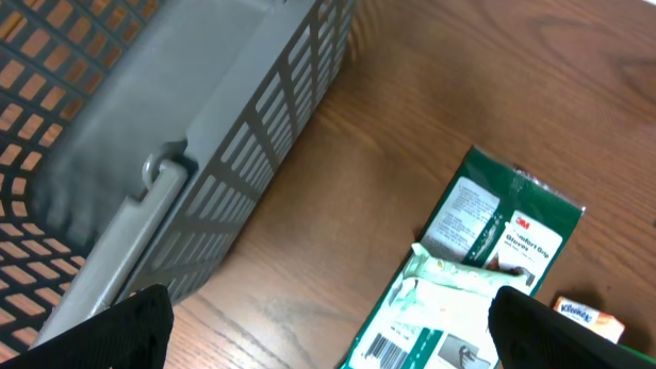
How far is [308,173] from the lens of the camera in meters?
0.411

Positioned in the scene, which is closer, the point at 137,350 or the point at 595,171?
the point at 137,350

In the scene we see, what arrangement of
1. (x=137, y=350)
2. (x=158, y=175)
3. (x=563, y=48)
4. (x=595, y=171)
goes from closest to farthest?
1. (x=137, y=350)
2. (x=158, y=175)
3. (x=595, y=171)
4. (x=563, y=48)

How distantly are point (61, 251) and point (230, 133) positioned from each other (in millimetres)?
340

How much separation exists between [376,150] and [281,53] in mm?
280

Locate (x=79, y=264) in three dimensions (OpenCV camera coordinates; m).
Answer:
(-0.261, 0.084, 0.359)

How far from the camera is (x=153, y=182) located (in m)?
0.137

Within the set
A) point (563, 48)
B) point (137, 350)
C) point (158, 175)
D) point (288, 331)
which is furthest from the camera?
point (563, 48)

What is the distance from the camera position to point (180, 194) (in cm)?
14.4

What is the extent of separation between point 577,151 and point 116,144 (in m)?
0.545

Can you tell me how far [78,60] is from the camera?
360 mm

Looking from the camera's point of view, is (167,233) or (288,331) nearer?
(167,233)

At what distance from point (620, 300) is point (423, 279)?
0.753ft

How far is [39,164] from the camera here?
0.394 m

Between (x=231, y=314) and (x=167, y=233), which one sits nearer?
(x=167, y=233)

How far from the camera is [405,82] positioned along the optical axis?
1.415 ft

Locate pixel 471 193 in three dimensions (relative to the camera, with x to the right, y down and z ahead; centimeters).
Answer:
(16.2, 1.0, 39.1)

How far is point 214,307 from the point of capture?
1.259ft

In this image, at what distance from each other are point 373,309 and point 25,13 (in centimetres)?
42.3

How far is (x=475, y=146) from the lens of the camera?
413 millimetres

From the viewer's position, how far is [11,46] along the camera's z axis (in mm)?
296

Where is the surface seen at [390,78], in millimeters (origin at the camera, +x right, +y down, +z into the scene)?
(78, -134, 433)

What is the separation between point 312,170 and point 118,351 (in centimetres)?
34.1
